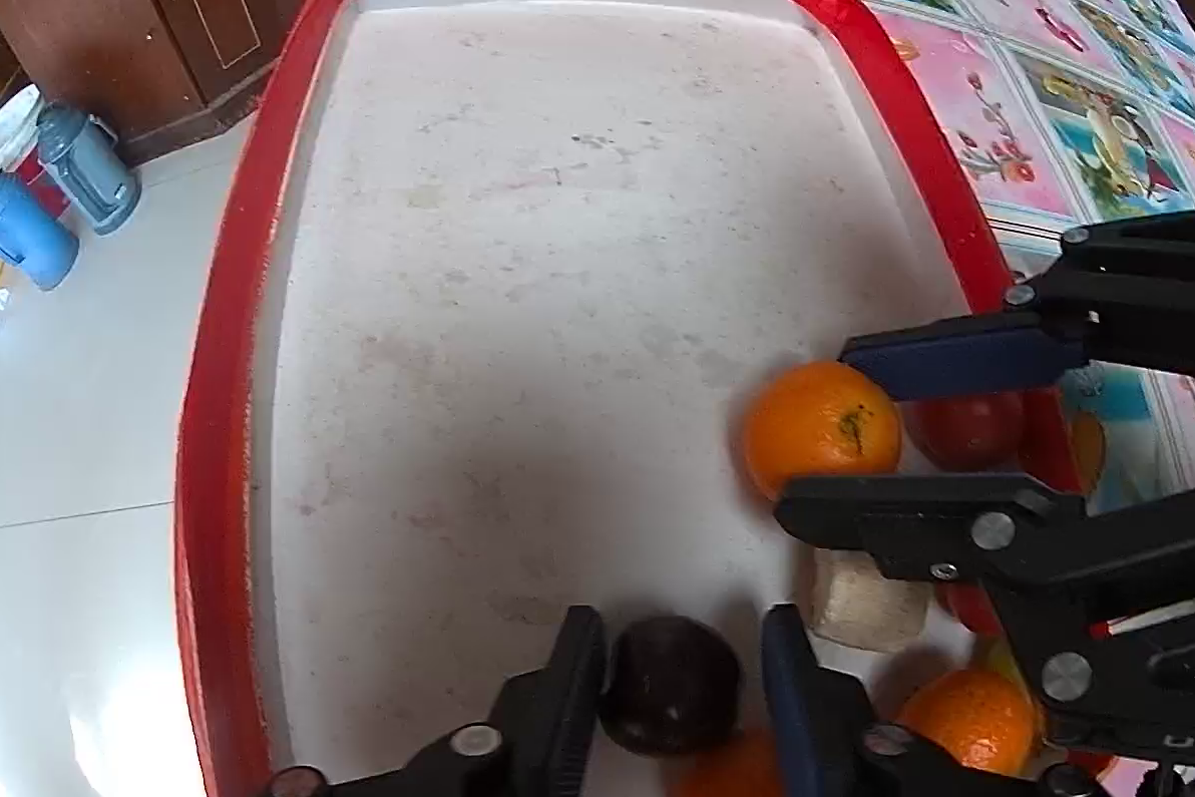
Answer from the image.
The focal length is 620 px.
If this image were displayed normally, would the orange at pixel <820, 418> show up on the right or left half?
Right.
If you spun the picture half a turn, which of the orange at pixel <820, 418> or the dark round fruit at pixel <670, 699> would sit higher in the frame?
The dark round fruit.
Moving your eyes downward from the top of the picture, which do you hit first: the orange at pixel <820, 418> or the dark round fruit at pixel <670, 699>?
The orange.
Which direction of camera yaw, right or left, would bring the orange at pixel <820, 418> closer to the middle of the image?
Right.
